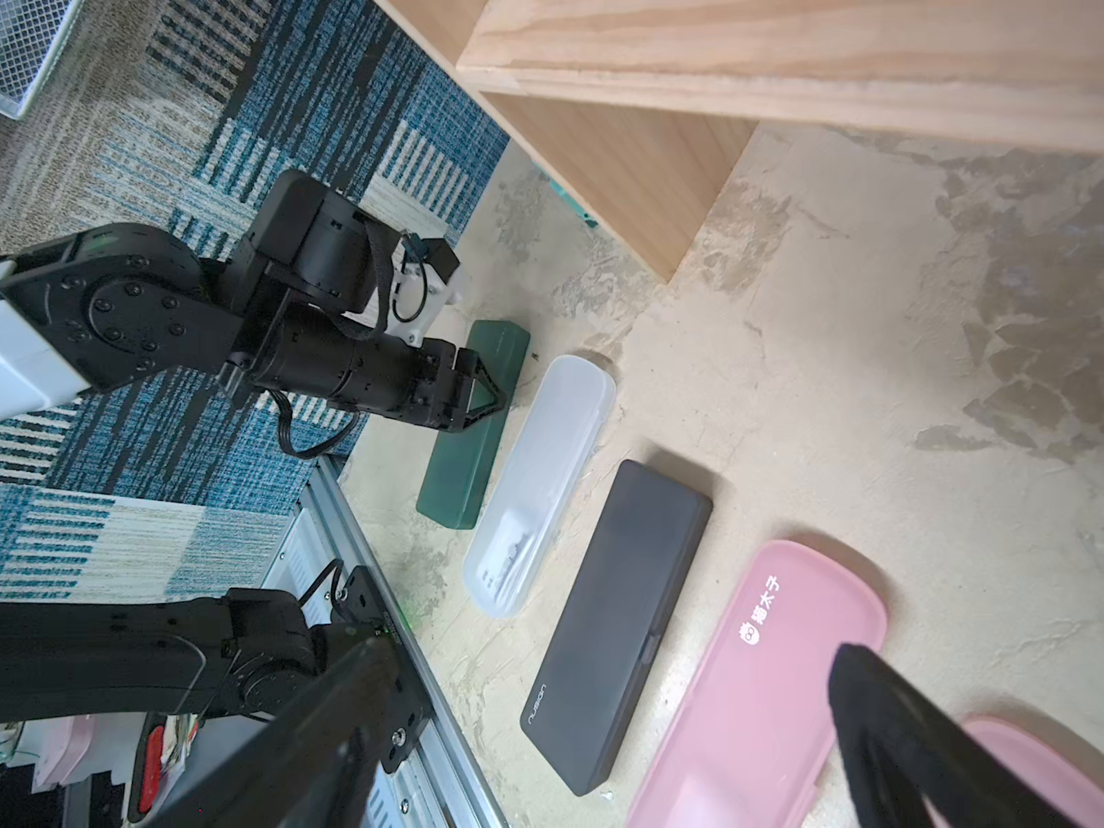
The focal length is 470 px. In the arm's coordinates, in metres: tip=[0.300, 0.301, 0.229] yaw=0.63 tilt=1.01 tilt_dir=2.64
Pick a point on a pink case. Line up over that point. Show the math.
Pink case: at (748, 743)
Where the gripper would land: (828, 646)
Offset right in the image ≈ -0.046 m
Offset up in the image ≈ -0.046 m
Image right, in the arm's axes = (cos(yaw), sin(yaw)) = (cos(0.63), sin(0.63)) = (0.808, 0.589)
Image up, in the arm's axes = (-sin(yaw), cos(yaw)) = (-0.589, 0.808)
Move = offset right × image right + offset up × image up = -0.046 × (0.808, 0.589) + (-0.046) × (-0.589, 0.808) = (-0.010, -0.064) m
Goal = tip + move = (0.300, 0.301) + (-0.010, -0.064) = (0.290, 0.237) m
Distance to move = √((-0.010)² + (-0.064)²) = 0.065 m
Lined up before the move (within 0.02 m)? 0.065 ≥ 0.02, so no
